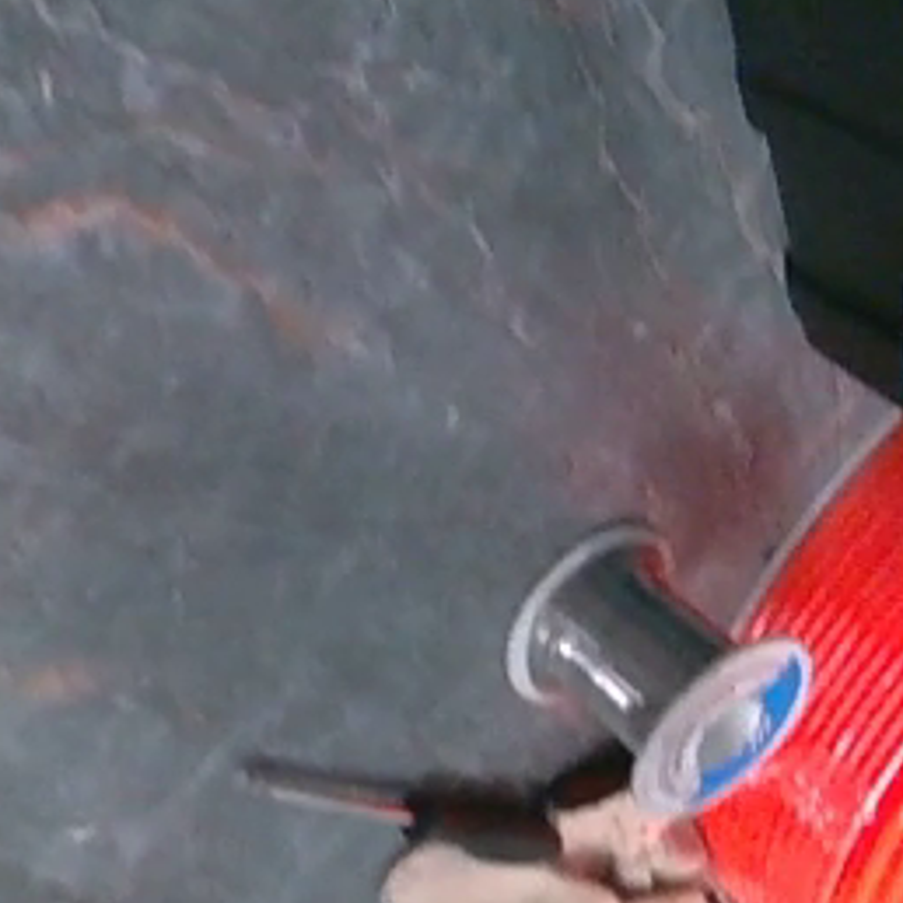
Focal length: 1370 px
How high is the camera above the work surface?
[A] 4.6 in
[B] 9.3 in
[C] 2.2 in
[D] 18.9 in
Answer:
[B] 9.3 in
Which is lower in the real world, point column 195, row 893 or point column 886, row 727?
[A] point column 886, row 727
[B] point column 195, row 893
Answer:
[B] point column 195, row 893
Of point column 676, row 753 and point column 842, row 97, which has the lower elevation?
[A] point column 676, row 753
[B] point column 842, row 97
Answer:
[B] point column 842, row 97
